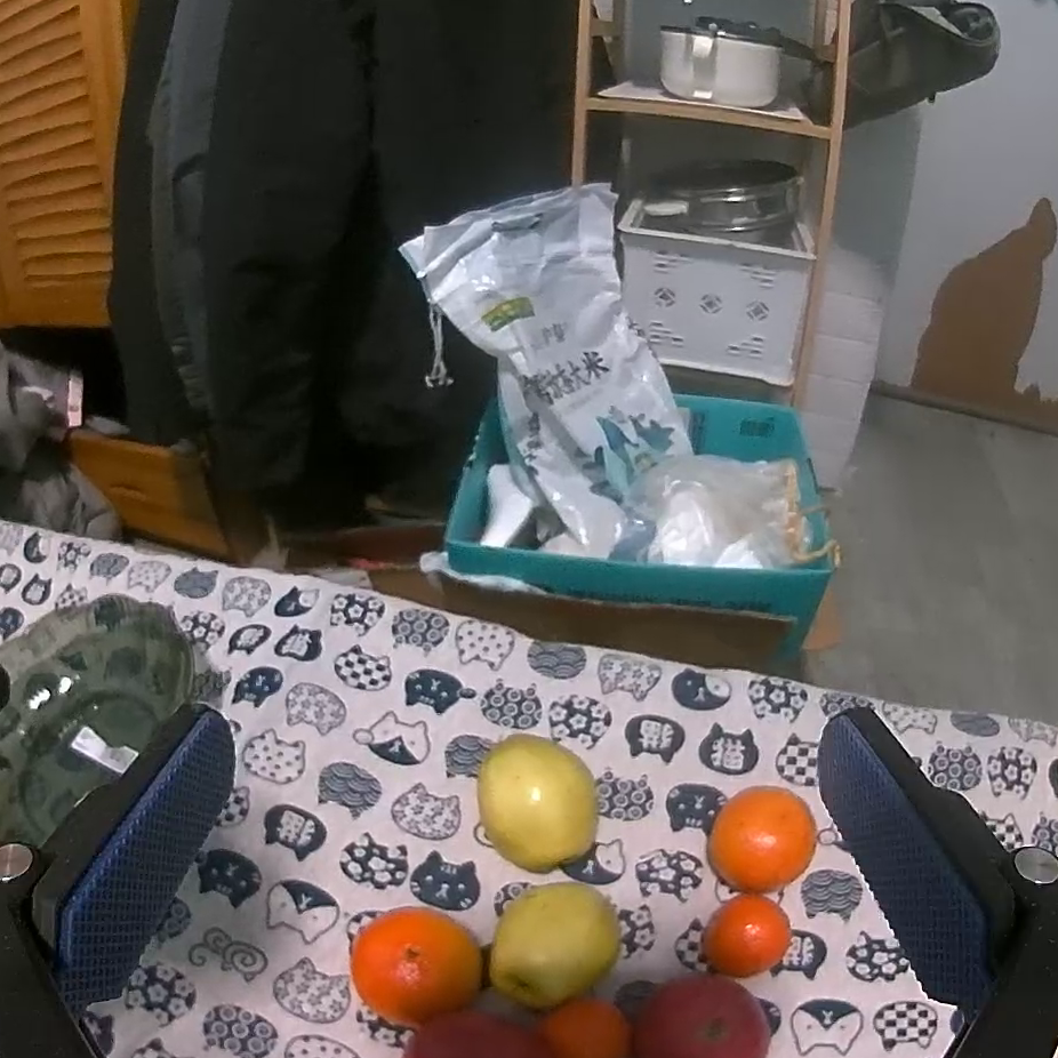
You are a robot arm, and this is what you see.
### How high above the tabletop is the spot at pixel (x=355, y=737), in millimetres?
Its height is 0 mm.

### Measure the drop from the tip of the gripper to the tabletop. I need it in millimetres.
The drop is 290 mm.

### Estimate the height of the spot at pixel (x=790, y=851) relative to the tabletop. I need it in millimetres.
It's 44 mm up.

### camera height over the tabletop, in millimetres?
It's 401 mm up.

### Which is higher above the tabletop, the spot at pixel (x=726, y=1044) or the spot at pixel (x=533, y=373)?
It's the spot at pixel (x=533, y=373).

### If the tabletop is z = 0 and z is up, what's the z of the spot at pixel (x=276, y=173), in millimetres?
It's 271 mm up.

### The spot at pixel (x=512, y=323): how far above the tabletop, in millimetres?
Its height is 138 mm.

